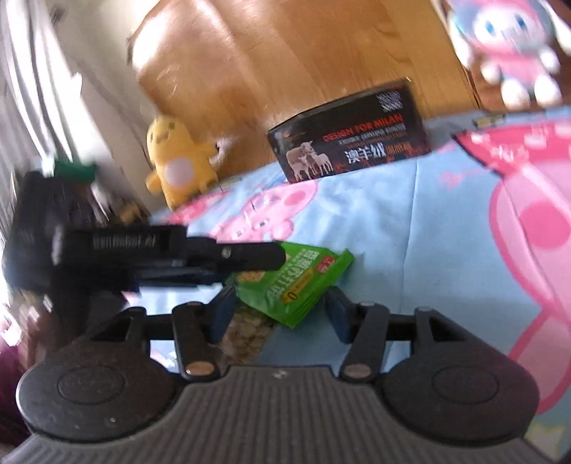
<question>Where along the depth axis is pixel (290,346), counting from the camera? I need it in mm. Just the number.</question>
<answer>151</answer>
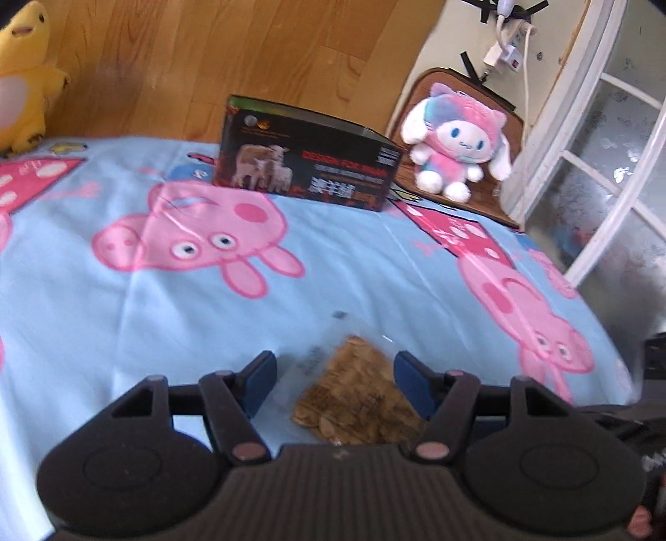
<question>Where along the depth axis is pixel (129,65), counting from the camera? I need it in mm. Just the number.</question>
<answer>297</answer>
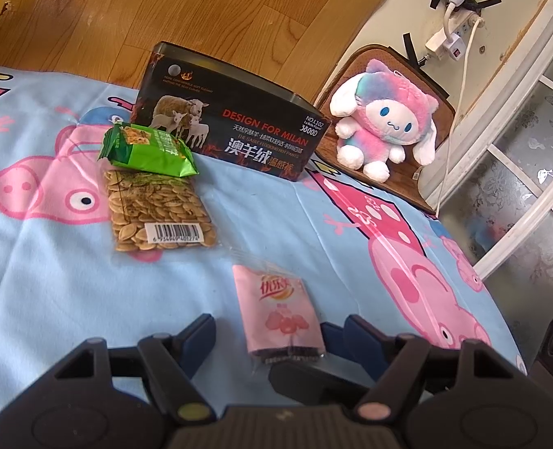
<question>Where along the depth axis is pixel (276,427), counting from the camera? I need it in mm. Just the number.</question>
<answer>48</answer>
